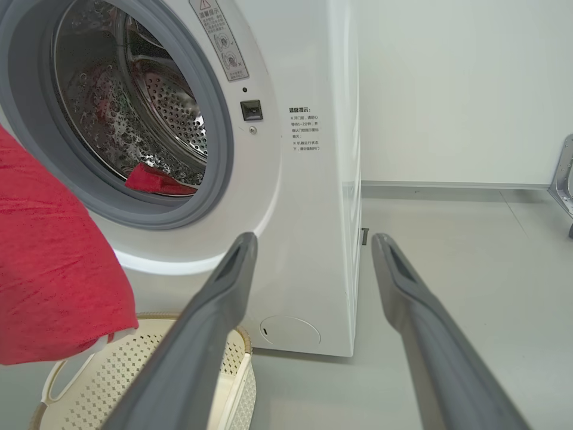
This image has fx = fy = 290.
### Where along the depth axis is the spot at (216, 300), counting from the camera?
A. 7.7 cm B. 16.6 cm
A

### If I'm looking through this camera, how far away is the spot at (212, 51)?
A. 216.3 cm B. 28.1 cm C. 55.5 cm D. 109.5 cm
B

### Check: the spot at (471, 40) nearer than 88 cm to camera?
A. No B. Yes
B

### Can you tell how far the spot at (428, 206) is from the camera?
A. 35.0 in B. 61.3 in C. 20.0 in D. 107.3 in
A

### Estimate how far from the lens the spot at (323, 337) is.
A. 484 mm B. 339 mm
A

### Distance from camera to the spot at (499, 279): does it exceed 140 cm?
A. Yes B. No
B

